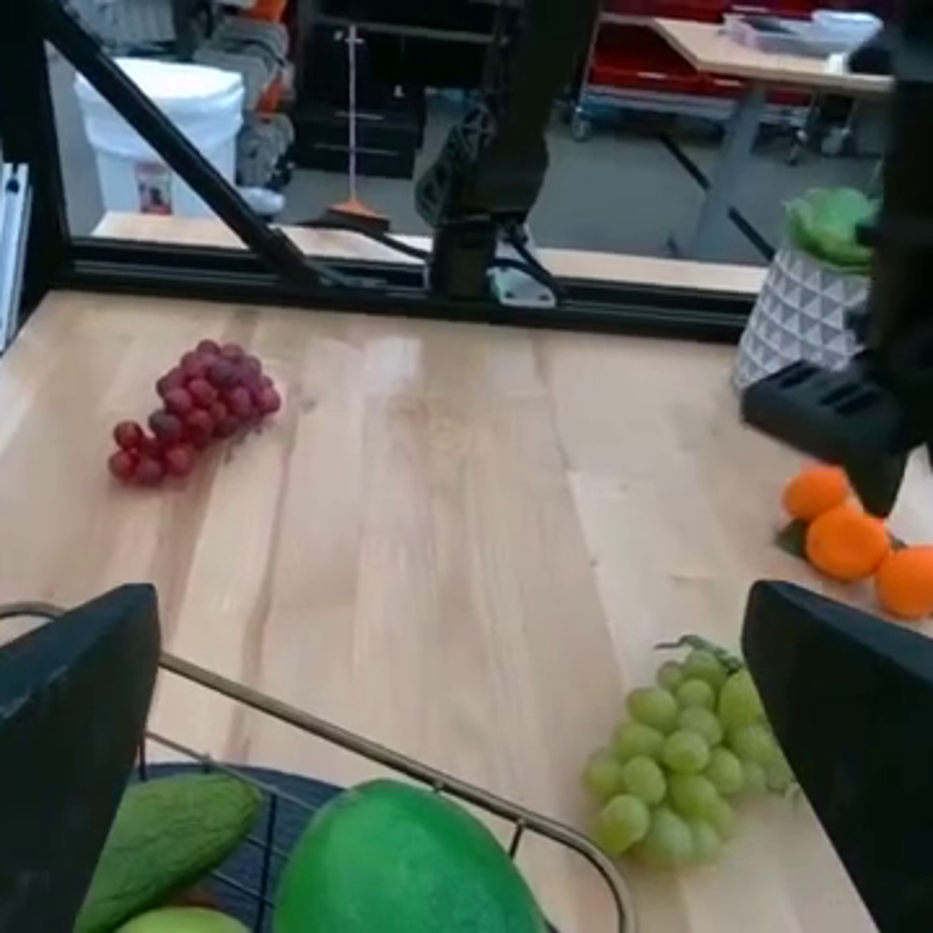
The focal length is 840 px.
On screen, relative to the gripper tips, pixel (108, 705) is lower.
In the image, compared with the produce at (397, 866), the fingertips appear higher.
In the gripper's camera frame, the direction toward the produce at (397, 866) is down.
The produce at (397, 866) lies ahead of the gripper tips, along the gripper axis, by 0.059 meters.
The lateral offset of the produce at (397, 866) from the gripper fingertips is 0.004 meters left.
